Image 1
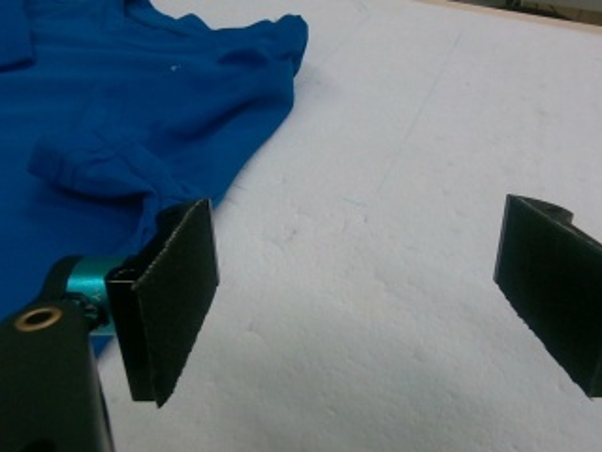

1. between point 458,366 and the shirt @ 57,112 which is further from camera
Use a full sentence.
In terms of distance to the camera, between point 458,366 and the shirt @ 57,112 the larger belongs to the shirt @ 57,112.
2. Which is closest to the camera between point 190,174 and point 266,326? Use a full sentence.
Of point 190,174 and point 266,326, the one in front from the camera's view is point 266,326.
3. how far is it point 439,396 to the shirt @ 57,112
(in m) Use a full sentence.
A straight line from point 439,396 to the shirt @ 57,112 would be 0.227 m long.
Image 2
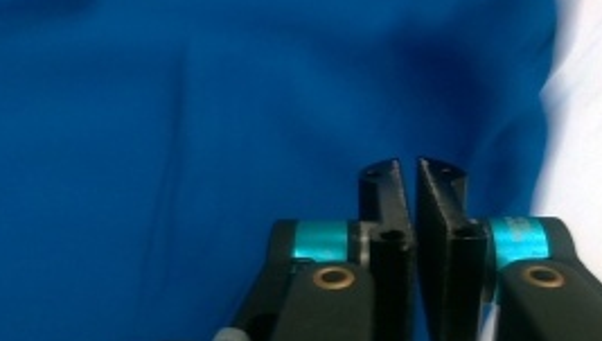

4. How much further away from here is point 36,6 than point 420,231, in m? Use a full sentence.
In this image, point 36,6 is behind point 420,231 by roughly 0.068 m.
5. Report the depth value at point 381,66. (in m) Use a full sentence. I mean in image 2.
From the lens, point 381,66 is about 0.161 m away.
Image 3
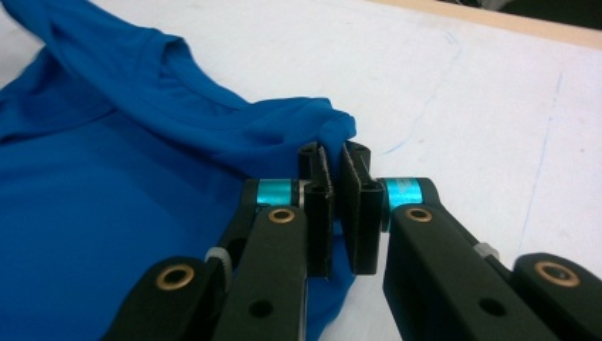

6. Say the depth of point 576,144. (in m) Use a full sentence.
Point 576,144 has a depth from the camera of 0.180 m.
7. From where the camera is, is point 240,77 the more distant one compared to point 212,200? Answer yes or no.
Yes.
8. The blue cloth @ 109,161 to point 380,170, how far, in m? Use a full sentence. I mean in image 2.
Measured point to point, the blue cloth @ 109,161 and point 380,170 are 0.081 m apart.
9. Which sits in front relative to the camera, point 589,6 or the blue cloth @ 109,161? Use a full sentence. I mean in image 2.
Out of point 589,6 and the blue cloth @ 109,161, closest to the camera is the blue cloth @ 109,161.
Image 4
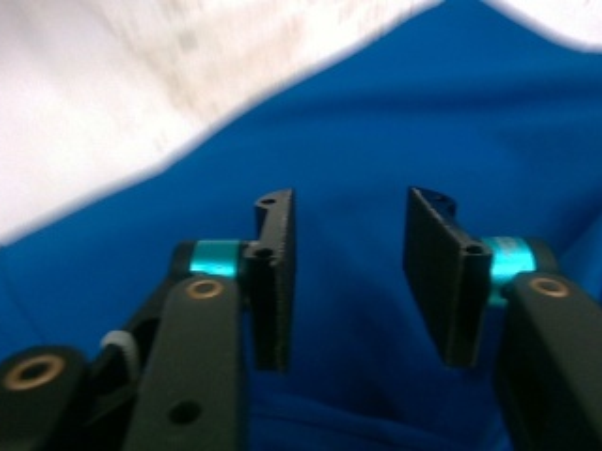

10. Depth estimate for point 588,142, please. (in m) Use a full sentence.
The distance between the lens and point 588,142 is 0.131 m.
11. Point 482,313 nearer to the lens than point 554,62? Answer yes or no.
Yes.
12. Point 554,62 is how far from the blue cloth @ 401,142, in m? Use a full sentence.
The Euclidean distance from the blue cloth @ 401,142 to point 554,62 measures 0.068 m.
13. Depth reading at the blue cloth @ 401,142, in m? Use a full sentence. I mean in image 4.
The depth at the blue cloth @ 401,142 is 0.145 m.
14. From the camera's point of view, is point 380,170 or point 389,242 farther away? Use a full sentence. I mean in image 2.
Comparing point 380,170 and point 389,242, the more distant object is point 380,170.
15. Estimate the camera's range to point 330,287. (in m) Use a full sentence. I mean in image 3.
Looking through the camera, point 330,287 is about 0.123 m away.
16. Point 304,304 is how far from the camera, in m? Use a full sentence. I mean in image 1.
Point 304,304 has a depth from the camera of 0.143 m.
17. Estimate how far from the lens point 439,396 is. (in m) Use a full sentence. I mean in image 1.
Looking through the camera, point 439,396 is about 0.120 m away.
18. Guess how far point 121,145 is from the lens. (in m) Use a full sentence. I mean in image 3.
The depth of point 121,145 is 0.192 m.
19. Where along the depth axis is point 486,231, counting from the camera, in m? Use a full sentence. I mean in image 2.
Point 486,231 appears at a camera distance of 0.082 m.
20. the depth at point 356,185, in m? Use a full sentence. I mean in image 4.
The photo places point 356,185 at a depth of 0.137 m.
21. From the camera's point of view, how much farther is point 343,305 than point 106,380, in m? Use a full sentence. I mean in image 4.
The extra depth of point 343,305 over point 106,380 is 0.057 m.
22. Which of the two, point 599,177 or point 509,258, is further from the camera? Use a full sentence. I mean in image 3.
Between point 599,177 and point 509,258, the one lying at greater depth is point 599,177.
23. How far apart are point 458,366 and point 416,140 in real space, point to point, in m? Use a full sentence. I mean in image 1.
The actual distance between point 458,366 and point 416,140 is close to 0.121 m.
